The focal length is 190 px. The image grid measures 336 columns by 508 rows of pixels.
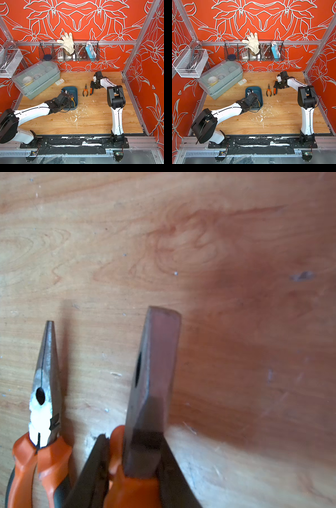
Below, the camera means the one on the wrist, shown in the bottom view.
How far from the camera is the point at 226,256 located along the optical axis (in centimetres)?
9.9

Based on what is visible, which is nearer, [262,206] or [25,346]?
[262,206]

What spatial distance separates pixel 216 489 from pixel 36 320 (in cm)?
14.8

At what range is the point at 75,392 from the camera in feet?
0.390

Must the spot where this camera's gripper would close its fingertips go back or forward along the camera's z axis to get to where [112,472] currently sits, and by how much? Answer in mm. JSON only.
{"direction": "back", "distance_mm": 19}

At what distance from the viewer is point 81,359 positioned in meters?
0.116

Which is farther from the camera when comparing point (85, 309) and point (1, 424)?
point (1, 424)

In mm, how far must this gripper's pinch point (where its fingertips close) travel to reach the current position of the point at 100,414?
34

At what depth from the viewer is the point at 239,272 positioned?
99 millimetres

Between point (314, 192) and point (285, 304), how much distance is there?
45mm

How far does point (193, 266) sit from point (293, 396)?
7.4cm

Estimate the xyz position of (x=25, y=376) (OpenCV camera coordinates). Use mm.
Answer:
(-108, 26, 126)

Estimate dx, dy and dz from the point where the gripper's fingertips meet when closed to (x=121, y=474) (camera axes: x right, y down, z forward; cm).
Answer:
(0.2, -0.4, -2.9)

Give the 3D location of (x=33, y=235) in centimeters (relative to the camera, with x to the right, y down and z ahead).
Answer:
(-9.5, -7.0, 11.6)

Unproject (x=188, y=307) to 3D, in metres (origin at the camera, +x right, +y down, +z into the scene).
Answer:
(0.010, -0.016, 0.104)

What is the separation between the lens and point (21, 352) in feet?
0.410

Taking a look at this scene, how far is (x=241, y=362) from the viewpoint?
0.334 feet

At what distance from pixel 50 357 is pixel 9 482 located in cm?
9.3

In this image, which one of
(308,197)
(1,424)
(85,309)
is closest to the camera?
(308,197)

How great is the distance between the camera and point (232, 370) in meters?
0.103

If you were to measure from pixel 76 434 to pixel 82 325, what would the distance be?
0.232 feet

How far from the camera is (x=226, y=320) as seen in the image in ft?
0.333

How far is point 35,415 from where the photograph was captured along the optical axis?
10.6 centimetres

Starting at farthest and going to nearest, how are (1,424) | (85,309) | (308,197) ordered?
(1,424) → (85,309) → (308,197)

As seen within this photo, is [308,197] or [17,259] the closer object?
[308,197]

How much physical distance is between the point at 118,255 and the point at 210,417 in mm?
99

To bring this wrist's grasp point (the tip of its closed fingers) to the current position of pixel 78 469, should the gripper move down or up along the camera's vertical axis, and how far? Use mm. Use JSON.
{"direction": "down", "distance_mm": 35}
